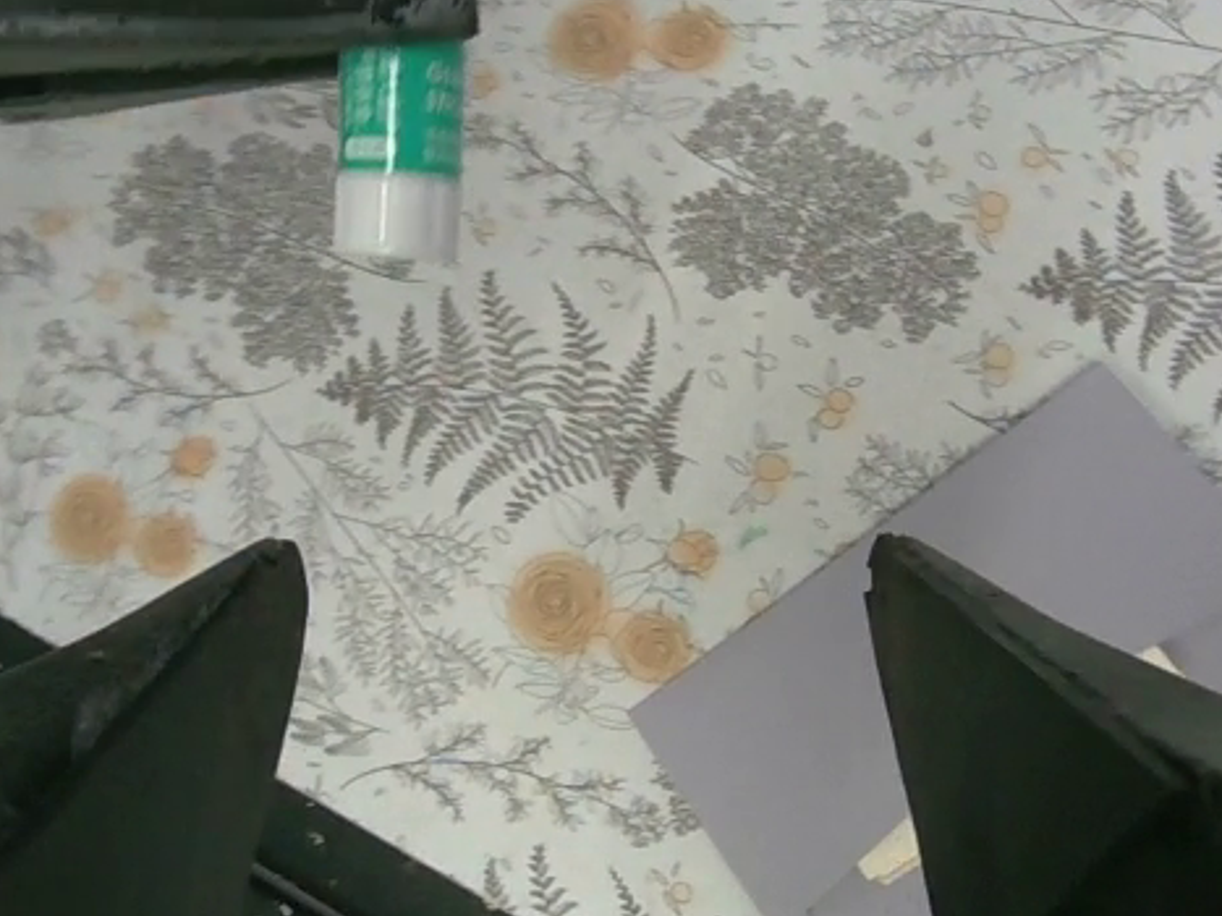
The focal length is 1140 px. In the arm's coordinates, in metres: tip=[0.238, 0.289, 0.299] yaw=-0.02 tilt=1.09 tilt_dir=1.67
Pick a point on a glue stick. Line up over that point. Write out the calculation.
Glue stick: pixel (396, 197)
Where the gripper would land: (765, 623)
Error right in the image ≈ -0.029 m
Error up in the image ≈ 0.054 m
Image right, in the arm's axes = (cos(yaw), sin(yaw)) = (cos(-0.02), sin(-0.02)) = (1.000, -0.020)
Image up, in the arm's axes = (-sin(yaw), cos(yaw)) = (0.020, 1.000)
Move = error right × image right + error up × image up = -0.029 × (1.000, -0.020) + 0.054 × (0.020, 1.000) = (-0.028, 0.055) m
Target = tip + move = (0.238, 0.289) + (-0.028, 0.055) = (0.210, 0.344) m
Length of the move = √((-0.028)² + 0.055²) = 0.062 m
Lined up to begin with (within 0.02 m)? 0.062 ≥ 0.02, so no
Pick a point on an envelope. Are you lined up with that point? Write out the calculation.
Envelope: pixel (1074, 511)
Where the gripper would land: (765, 623)
Error right in the image ≈ 0.112 m
Error up in the image ≈ 0.038 m
Image right, in the arm's axes = (cos(yaw), sin(yaw)) = (cos(-0.02), sin(-0.02)) = (1.000, -0.020)
Image up, in the arm's axes = (-sin(yaw), cos(yaw)) = (0.020, 1.000)
Move = error right × image right + error up × image up = 0.112 × (1.000, -0.020) + 0.038 × (0.020, 1.000) = (0.113, 0.036) m
Target = tip + move = (0.238, 0.289) + (0.113, 0.036) = (0.351, 0.325) m
Length of the move = √(0.113² + 0.036²) = 0.119 m
Lined up (within 0.02 m)? 0.119 ≥ 0.02, so no
